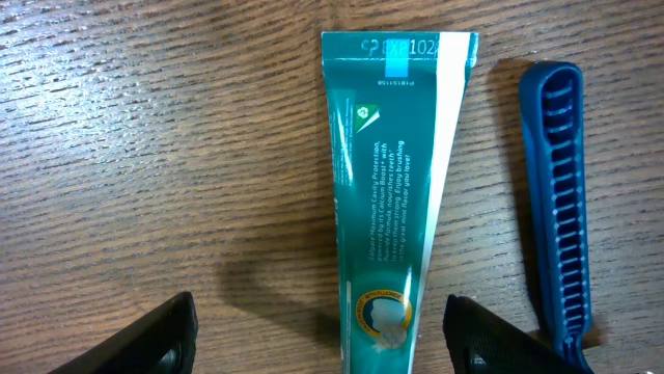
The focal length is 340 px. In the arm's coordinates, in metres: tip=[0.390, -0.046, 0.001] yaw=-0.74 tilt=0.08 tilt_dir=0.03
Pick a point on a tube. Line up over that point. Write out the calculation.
Tube: at (395, 81)
Spot straight below the gripper: (326, 285)
Error right in the image ≈ 0.014 m
Error up in the image ≈ 0.062 m
Image right, in the arm's axes = (cos(yaw), sin(yaw)) = (cos(-0.74), sin(-0.74)) = (0.738, -0.674)
Image up, in the arm's axes = (-sin(yaw), cos(yaw)) = (0.674, 0.738)
Move = error right × image right + error up × image up = 0.014 × (0.738, -0.674) + 0.062 × (0.674, 0.738) = (0.052, 0.036) m
Target = tip + move = (0.390, -0.046) + (0.052, 0.036) = (0.442, -0.010) m
Length of the move = √(0.052² + 0.036²) = 0.063 m
Lined up already (within 0.02 m)? 0.063 ≥ 0.02, so no
